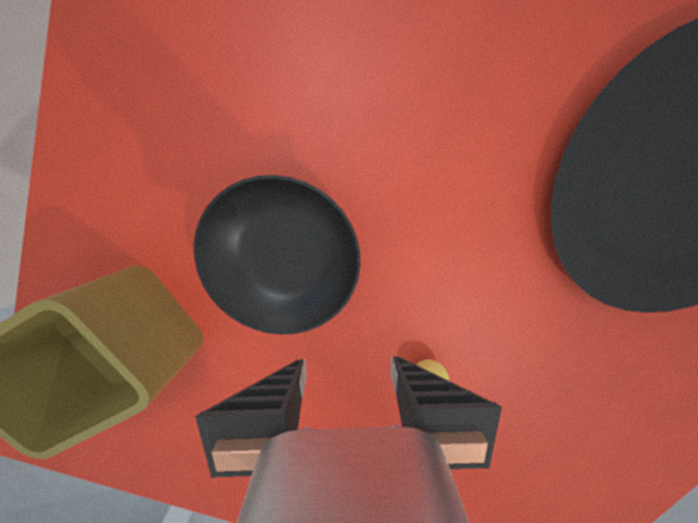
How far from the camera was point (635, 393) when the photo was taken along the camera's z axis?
1.050 ft

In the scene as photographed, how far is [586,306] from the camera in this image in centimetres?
28.5

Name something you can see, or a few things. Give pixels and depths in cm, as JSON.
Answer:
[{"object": "plate", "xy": [636, 183], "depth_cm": 24.4}, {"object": "bin", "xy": [73, 376], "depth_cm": 27.9}, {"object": "bowl", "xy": [277, 254], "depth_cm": 26.1}]

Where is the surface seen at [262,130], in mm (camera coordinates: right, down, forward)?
(-79, -120, 232)

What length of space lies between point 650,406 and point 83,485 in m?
2.754

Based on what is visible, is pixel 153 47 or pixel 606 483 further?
pixel 606 483

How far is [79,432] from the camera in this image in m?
0.227

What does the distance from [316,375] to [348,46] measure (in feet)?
1.098

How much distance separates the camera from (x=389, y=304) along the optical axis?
0.283 metres

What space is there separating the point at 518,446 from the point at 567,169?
35.2 centimetres

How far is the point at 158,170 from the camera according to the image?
0.241 meters

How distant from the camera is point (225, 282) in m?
0.254

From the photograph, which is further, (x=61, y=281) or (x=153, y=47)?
(x=61, y=281)

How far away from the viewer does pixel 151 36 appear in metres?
0.212

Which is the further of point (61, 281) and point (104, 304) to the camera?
point (61, 281)

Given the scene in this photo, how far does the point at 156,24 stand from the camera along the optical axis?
0.209m

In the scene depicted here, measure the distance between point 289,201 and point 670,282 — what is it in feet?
1.308

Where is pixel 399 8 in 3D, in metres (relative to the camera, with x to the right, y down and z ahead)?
(0.041, -0.206, 0.207)
